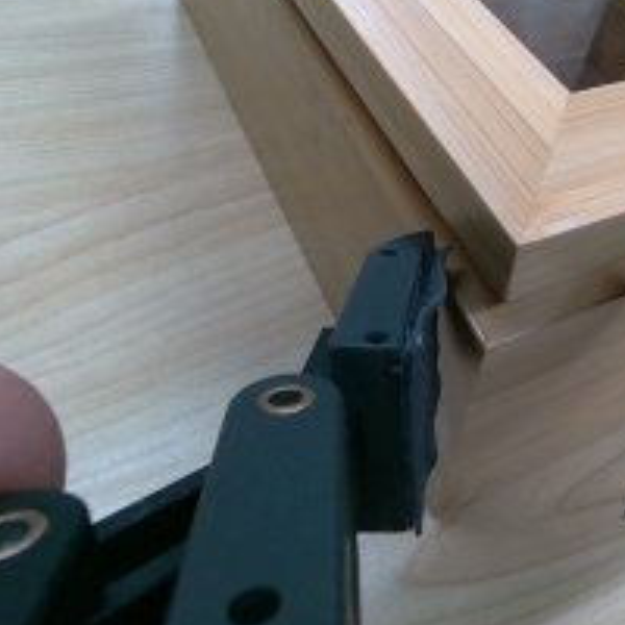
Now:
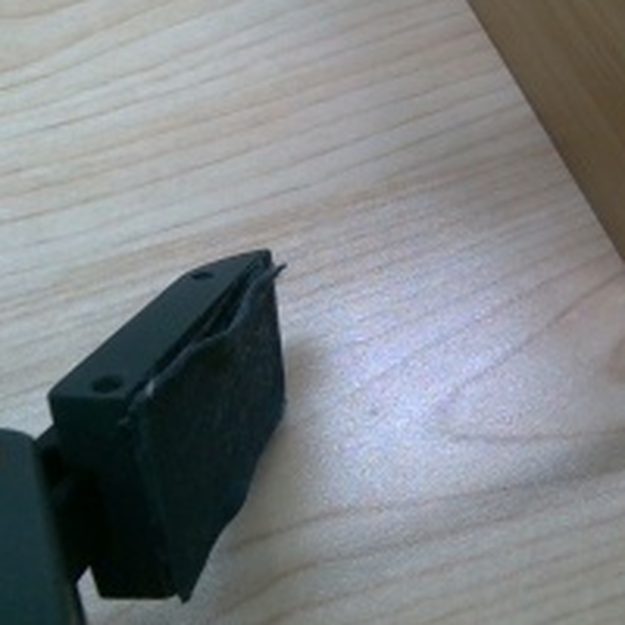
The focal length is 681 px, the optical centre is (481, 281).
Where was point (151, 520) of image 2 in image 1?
on the gripper
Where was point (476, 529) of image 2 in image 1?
out of view
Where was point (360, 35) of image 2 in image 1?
[229, 309]
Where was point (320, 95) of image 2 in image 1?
[194, 361]
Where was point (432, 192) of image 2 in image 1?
hidden
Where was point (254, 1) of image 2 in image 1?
[146, 281]
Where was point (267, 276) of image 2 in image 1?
on the gripper
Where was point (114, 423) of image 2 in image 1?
on the gripper
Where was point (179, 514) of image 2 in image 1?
on the gripper
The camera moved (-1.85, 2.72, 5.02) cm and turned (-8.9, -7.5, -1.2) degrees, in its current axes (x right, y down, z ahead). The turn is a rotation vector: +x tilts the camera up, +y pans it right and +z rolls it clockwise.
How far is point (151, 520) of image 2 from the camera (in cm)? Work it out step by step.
Same point in image 1: it moves with the camera, so can't triangulate
Estimated depth ≈ 6.2 cm
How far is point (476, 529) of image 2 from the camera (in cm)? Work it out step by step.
Same point in image 1: out of view, so can't triangulate
Estimated depth ≈ 9.4 cm
